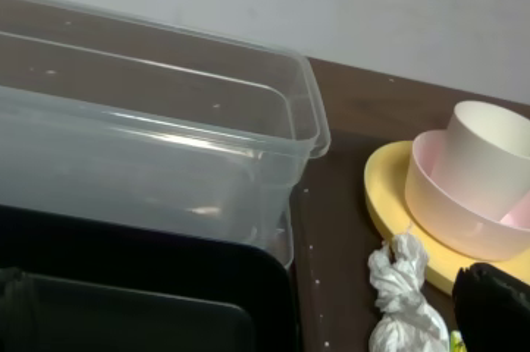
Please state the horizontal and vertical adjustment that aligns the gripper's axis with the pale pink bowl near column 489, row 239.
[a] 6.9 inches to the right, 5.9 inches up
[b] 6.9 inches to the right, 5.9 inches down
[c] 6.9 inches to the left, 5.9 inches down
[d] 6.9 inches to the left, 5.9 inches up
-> [b] 6.9 inches to the right, 5.9 inches down
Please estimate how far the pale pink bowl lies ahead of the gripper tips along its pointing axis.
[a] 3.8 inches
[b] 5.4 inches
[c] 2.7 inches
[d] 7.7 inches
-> [d] 7.7 inches
